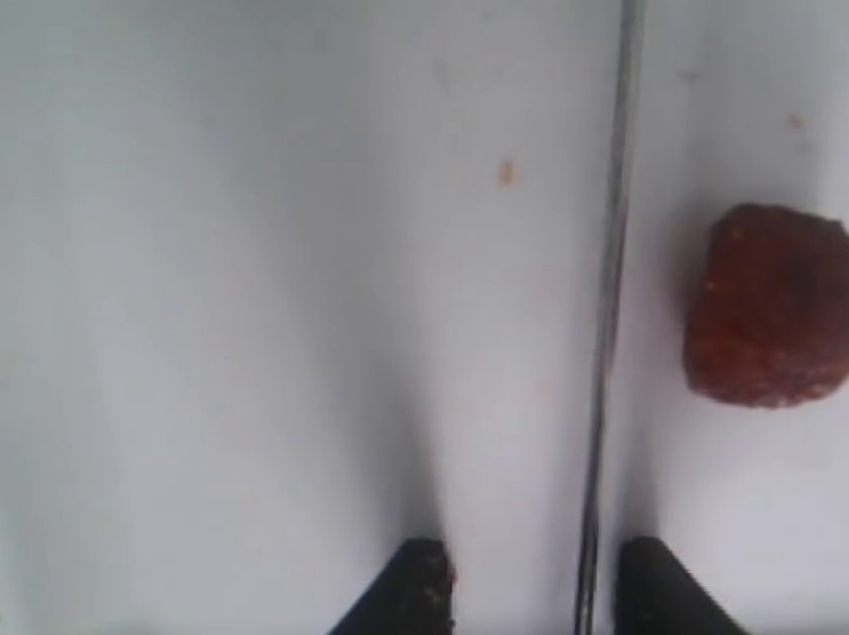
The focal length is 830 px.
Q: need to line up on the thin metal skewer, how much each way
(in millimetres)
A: 12 right / 78 up
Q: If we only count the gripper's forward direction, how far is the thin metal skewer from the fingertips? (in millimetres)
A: 12
